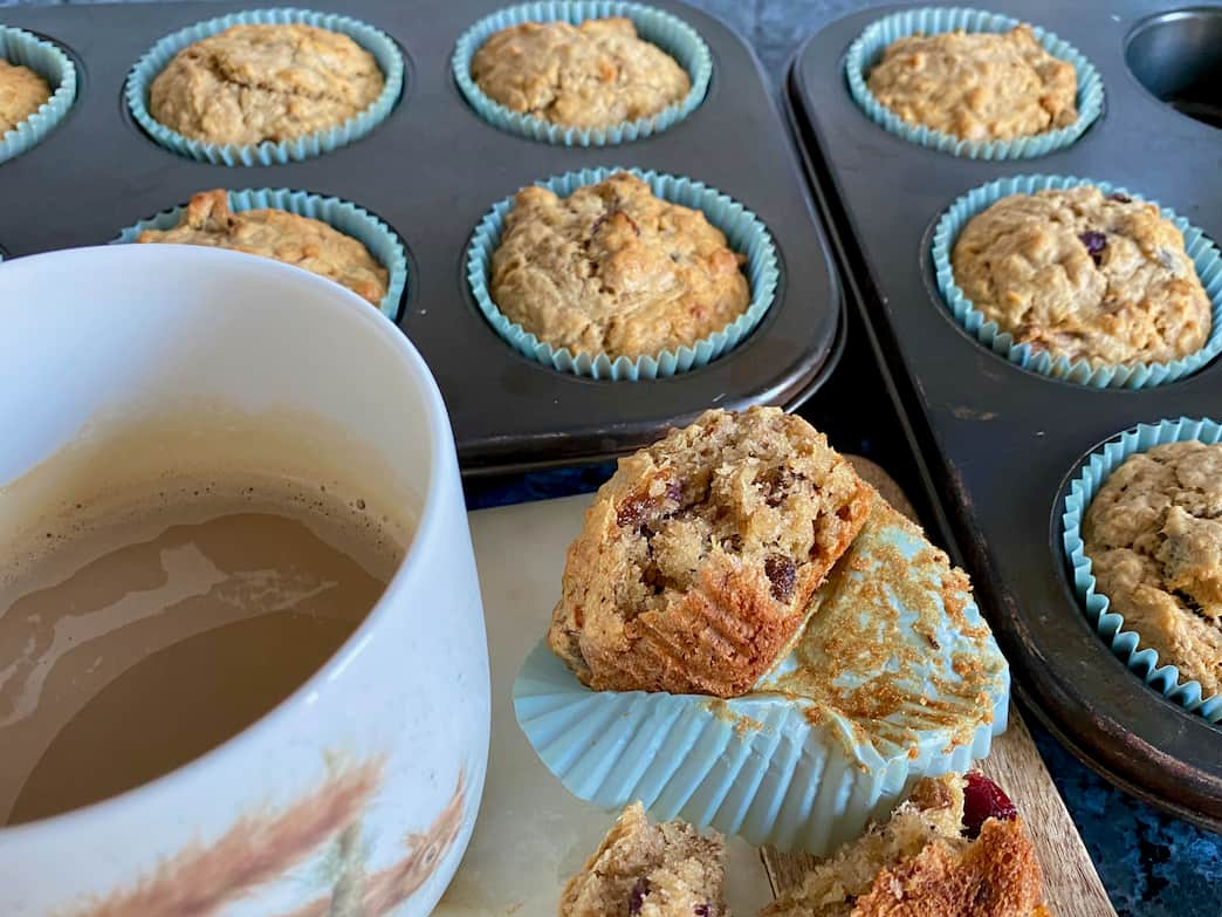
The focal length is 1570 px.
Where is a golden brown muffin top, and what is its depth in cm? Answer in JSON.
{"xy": [276, 240], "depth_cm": 38.2}
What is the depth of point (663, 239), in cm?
40.2
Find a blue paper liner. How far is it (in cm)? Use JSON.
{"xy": [778, 730], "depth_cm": 28.2}
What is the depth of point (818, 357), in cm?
38.0
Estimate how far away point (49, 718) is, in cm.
24.5
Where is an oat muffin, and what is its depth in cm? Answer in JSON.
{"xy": [704, 554], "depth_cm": 28.6}
